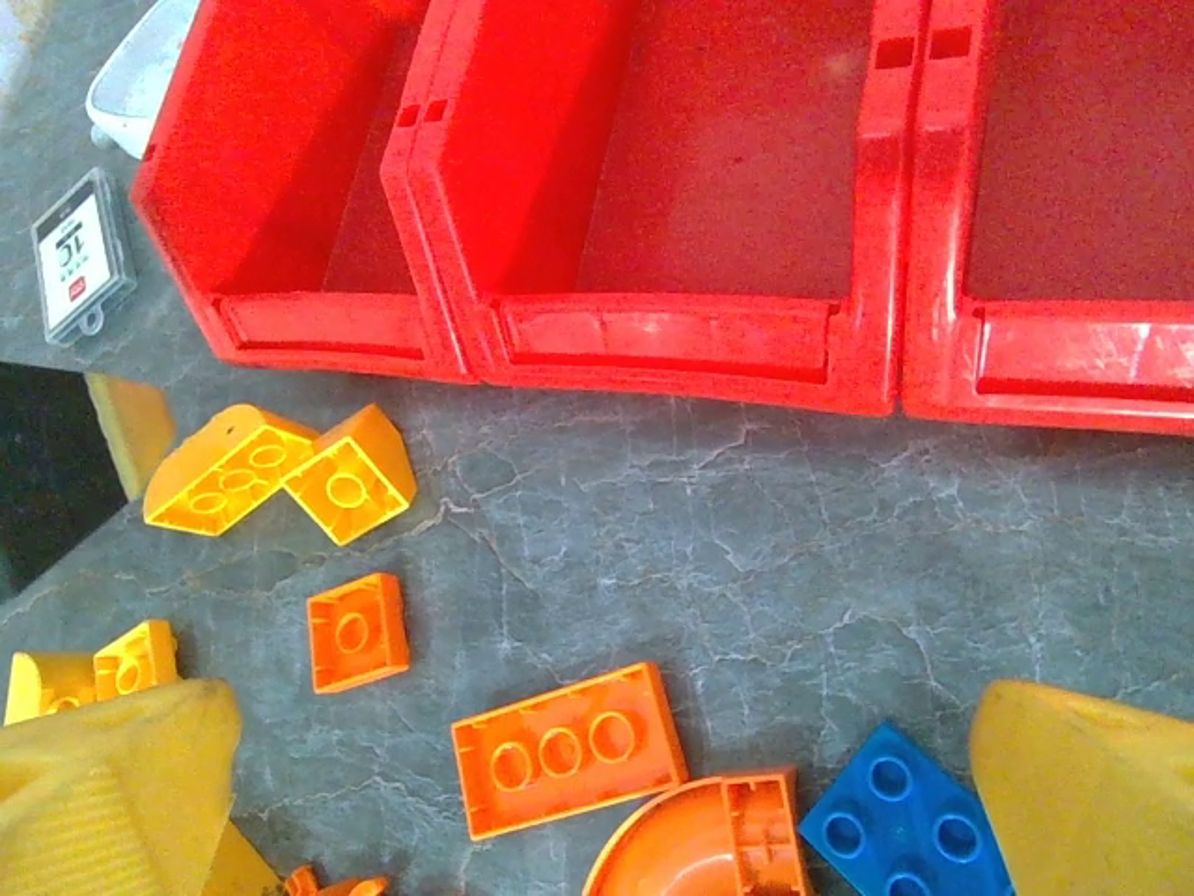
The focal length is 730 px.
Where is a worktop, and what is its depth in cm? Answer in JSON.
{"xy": [747, 506], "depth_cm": 20.9}
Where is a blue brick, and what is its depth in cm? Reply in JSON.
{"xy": [905, 822], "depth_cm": 15.5}
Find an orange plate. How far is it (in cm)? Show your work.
Location: (564, 749)
Endpoints: (548, 693), (581, 812)
Apparent size = sqrt((581 - 548)^2 + (812 - 693)^2) = 123 px
Real size: about 3.2 cm
Distance = focal length * real size / apparent size = 730 * 3.2 / 123 = 19.0 cm
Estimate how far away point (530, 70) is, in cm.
21.4
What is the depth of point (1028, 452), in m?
0.183
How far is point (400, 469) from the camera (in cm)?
25.4
